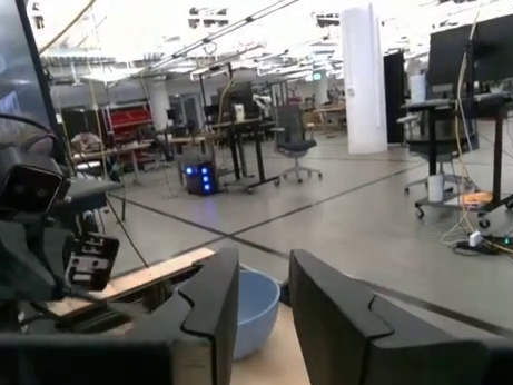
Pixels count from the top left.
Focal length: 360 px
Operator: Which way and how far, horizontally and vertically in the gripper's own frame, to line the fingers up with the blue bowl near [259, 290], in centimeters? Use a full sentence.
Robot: Aligning the claw with the blue bowl near [259, 290] in the gripper frame takes 2.7 cm right and 23.1 cm down.
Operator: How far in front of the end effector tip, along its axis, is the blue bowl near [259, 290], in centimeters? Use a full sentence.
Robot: Only counting the approach direction, the blue bowl near [259, 290] is forward of the fingertip plane by 32.2 cm.
